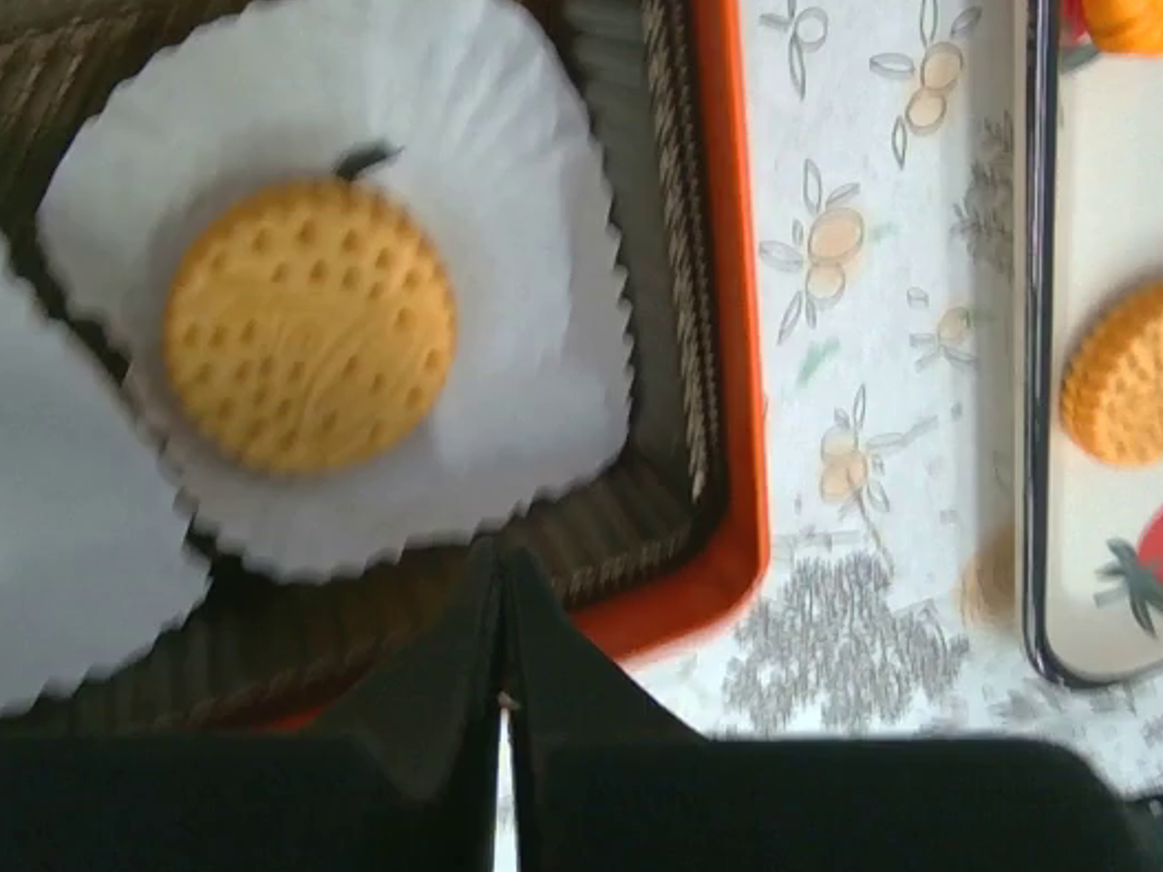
### If the robot turned its wrist camera as little as possible so that the round golden cookie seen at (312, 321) ended up dead centre, would it turn left or right?
left

### Suppose the round golden cookie and a cup placed at the exact middle of the image trade positions. Which way does the cup travel, right or left?
left

